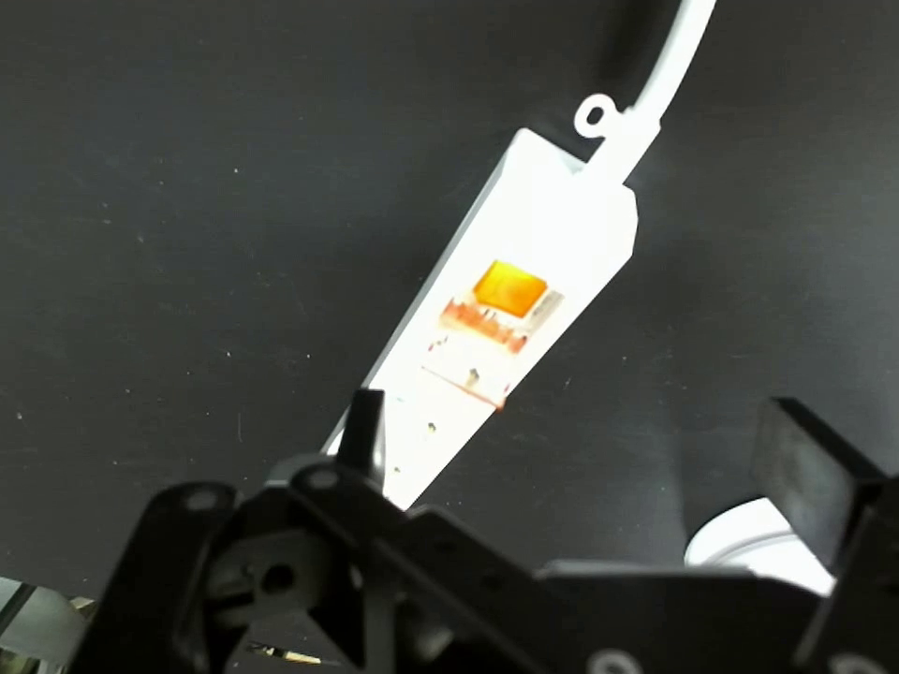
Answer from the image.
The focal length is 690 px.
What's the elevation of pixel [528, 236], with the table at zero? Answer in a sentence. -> Relative to the table, the height of pixel [528, 236] is 2.7 cm.
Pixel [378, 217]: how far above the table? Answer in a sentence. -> Measured up from the table, pixel [378, 217] is at 0.0 cm.
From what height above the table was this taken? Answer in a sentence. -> The lens's height over the table is 23.3 cm.
